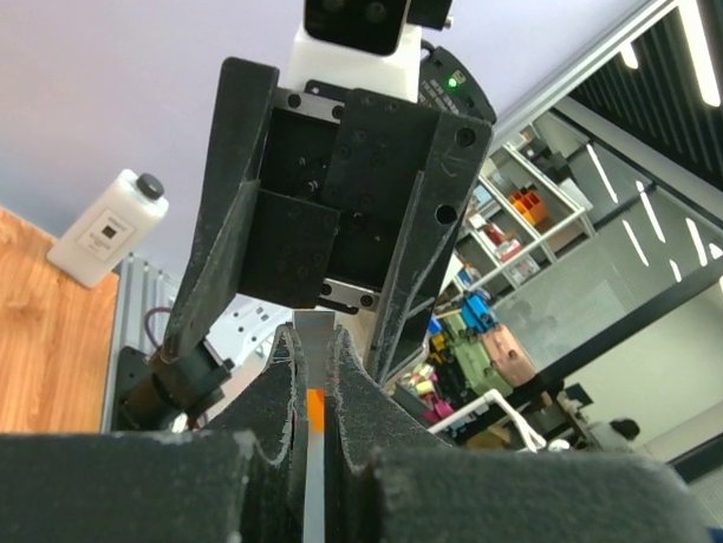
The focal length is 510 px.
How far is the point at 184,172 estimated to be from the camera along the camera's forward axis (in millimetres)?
755

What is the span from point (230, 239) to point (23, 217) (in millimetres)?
701

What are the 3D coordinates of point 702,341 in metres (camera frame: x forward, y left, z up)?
(3.909, -2.484, -0.512)

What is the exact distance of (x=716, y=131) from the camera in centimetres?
371.2

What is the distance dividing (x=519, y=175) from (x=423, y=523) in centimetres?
487.4

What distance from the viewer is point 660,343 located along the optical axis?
3.978 metres

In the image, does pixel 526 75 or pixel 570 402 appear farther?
pixel 570 402

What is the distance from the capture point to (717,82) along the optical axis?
335.9 centimetres

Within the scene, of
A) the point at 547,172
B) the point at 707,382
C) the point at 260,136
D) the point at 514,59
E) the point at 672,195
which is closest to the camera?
the point at 260,136

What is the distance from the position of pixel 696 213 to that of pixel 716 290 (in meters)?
0.593

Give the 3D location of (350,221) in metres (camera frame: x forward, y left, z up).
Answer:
(0.225, 0.005, 0.022)

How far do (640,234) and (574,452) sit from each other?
472.0 centimetres

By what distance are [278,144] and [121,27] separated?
534 mm

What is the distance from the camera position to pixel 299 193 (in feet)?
0.728

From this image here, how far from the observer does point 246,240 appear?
0.216m

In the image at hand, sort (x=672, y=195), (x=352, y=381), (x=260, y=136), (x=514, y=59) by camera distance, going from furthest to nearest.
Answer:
(x=672, y=195)
(x=514, y=59)
(x=260, y=136)
(x=352, y=381)

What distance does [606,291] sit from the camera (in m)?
4.116

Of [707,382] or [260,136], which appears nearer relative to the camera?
[260,136]

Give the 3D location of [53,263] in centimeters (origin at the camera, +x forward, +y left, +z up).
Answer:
(65.2, 41.4, 1.1)

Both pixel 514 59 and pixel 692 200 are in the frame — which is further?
pixel 692 200

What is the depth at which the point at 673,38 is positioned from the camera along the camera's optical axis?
3464mm

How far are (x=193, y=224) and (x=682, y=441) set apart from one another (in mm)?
4030

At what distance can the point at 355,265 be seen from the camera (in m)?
0.230
